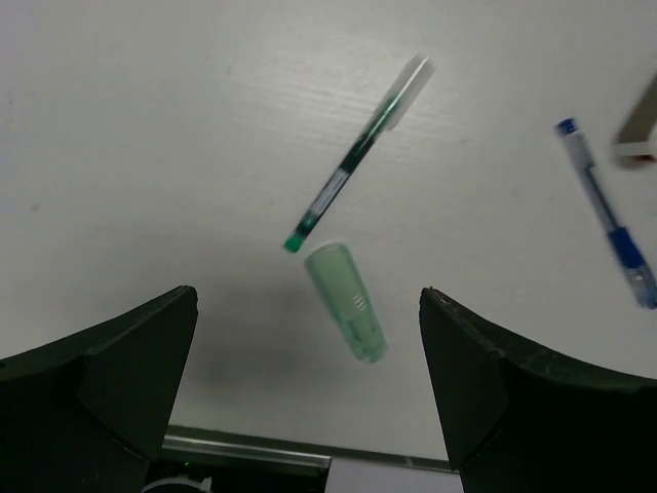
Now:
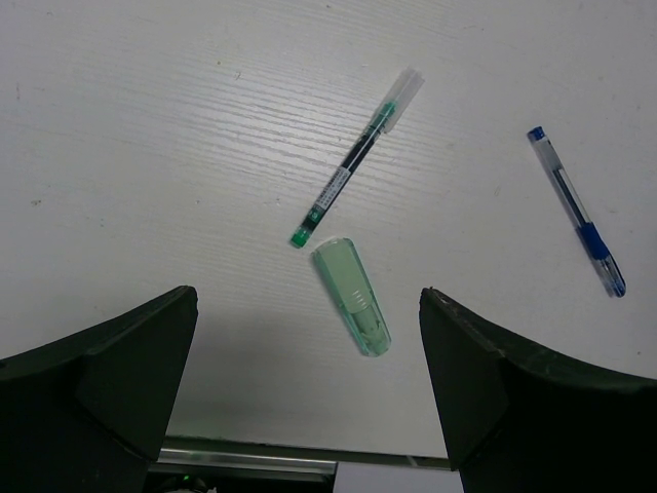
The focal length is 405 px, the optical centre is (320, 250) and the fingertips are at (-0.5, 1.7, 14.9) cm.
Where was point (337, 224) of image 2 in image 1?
[333, 228]
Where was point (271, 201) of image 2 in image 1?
[265, 205]
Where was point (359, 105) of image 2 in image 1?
[360, 99]
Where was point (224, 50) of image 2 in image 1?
[214, 45]
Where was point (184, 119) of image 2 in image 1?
[174, 122]
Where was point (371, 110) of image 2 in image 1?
[373, 105]
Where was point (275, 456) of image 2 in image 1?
[271, 448]
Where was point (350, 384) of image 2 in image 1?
[346, 387]
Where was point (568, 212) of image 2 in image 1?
[598, 215]
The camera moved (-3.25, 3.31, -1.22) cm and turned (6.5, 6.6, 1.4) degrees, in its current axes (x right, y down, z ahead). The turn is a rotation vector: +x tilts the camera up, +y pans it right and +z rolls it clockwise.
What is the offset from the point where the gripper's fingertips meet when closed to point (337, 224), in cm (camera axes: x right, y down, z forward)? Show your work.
In image 1: (333, 228)
Lens distortion: small
Without the rotation = (333, 228) rotated by (-6.5, -6.6, -1.4) degrees = (286, 274)
Shift in x = 286 - 337 = -51 px
Pixels from centre = 286 - 320 = -34 px
Depth = (focal length * move right - pixels from centre * move ahead) / shift = (405 * (-3.25) - (-34) * (-1.22)) / (-51) = (-1316.25 - 41.48) / (-51) = -1357.73 / (-51) = 26.6 cm
Right of the camera = (x - centre x) * depth / focal length = (337 - 320) * 26.6 / 405 = 1.1 cm
Down from the camera = (y - centre y) * depth / focal length = (224 - 250) * 26.6 / 405 = -1.7 cm
From the fingertips = (right, down, depth) - fingertips = (1.1, -1.7, 26.6) - (-0.5, 1.7, 14.9) = (1.6, -3.4, 11.7) cm
Between the fingers? no
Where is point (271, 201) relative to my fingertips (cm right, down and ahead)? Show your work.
In image 1: (265, 205)
Lens distortion: small
Without the rotation = (265, 205) rotated by (-6.5, -6.6, -1.4) degrees = (216, 253)
Shift in x = 216 - 271 = -55 px
Pixels from centre = 216 - 320 = -104 px
Depth = (focal length * move right - pixels from centre * move ahead) / shift = (405 * (-3.25) - (-104) * (-1.22)) / (-55) = (-1316.25 - 126.88) / (-55) = -1443.13 / (-55) = 26.2 cm
Right of the camera = (x - centre x) * depth / focal length = (271 - 320) * 26.2 / 405 = -3.2 cm
Down from the camera = (y - centre y) * depth / focal length = (201 - 250) * 26.2 / 405 = -3.2 cm
From the fingertips = (right, down, depth) - fingertips = (-3.2, -3.2, 26.2) - (-0.5, 1.7, 14.9) = (-2.7, -4.9, 11.3) cm
Between the fingers? no
